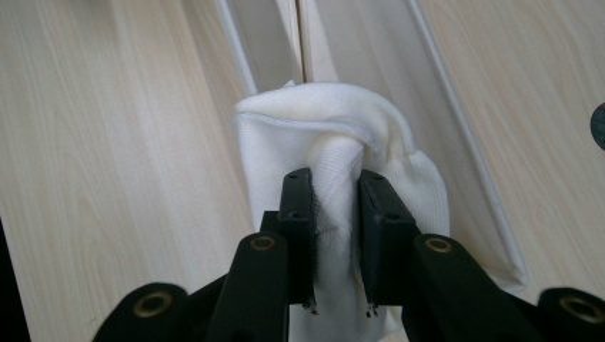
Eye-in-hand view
depth from camera for the cloth at [336, 164]
Roughly 9.4 cm.
From the camera, how far is point [404, 261]?
Roughly 7.4 cm.
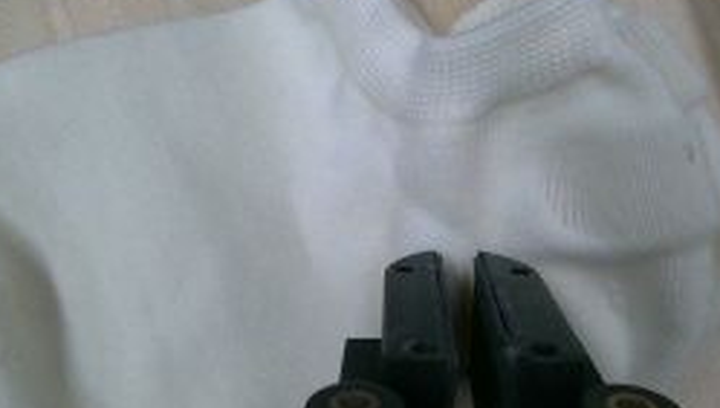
depth from camera for the sock at [140, 227]
Roughly 10.8 cm.
From the camera, how far is point [695, 293]?
Roughly 8.8 cm.
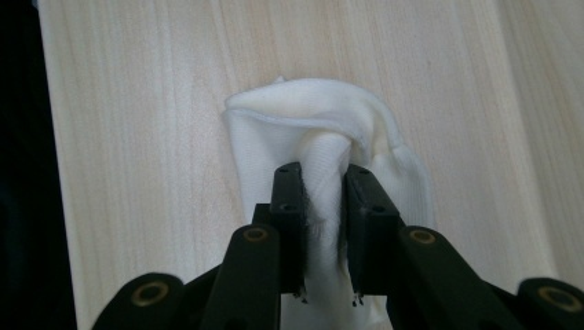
depth from camera for the table at [139, 103]
Roughly 13.3 cm.
From the camera, how far is point [181, 61]?
Roughly 13.4 cm.
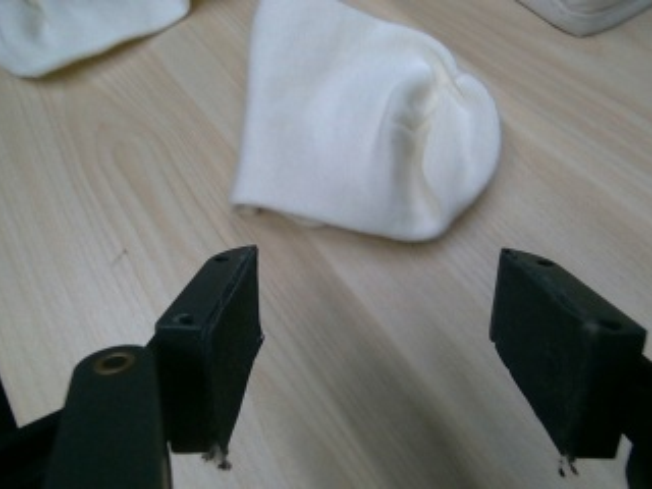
depth from camera for the folded sock at [365, 123]
Roughly 14.6 cm.
From the camera, how far is point [159, 157]?
Roughly 17.2 cm.
